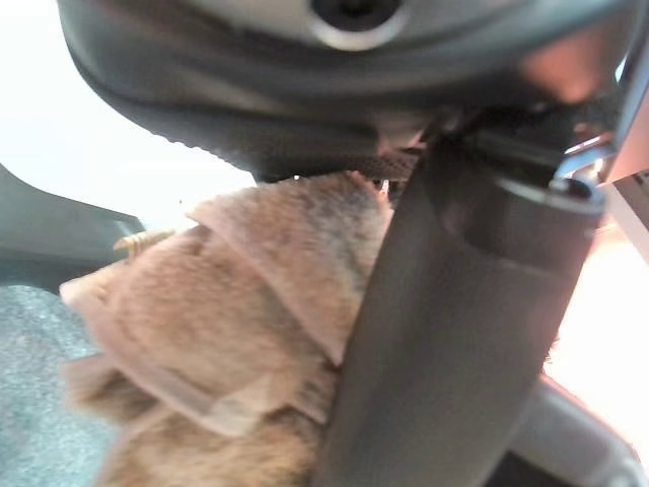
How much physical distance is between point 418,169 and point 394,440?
0.057 meters

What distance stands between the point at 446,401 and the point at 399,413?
10 mm

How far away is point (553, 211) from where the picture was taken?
0.055 metres

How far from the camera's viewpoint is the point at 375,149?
0.220ft

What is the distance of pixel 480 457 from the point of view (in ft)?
0.220

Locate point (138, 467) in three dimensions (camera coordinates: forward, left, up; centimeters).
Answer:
(7.0, 4.6, -4.8)

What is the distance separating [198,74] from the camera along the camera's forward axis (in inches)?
1.97

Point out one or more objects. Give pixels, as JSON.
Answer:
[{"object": "fabric", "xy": [233, 335]}]

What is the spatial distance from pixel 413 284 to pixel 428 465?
40 millimetres

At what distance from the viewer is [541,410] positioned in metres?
0.072

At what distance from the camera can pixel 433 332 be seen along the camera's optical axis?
0.061 metres

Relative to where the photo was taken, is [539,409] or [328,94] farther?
[539,409]

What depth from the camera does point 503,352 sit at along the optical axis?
62 mm

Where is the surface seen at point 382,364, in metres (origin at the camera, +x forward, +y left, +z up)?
(0.065, -0.009, -0.023)

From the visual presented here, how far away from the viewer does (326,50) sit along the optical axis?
0.046m

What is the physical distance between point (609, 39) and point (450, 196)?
0.100ft
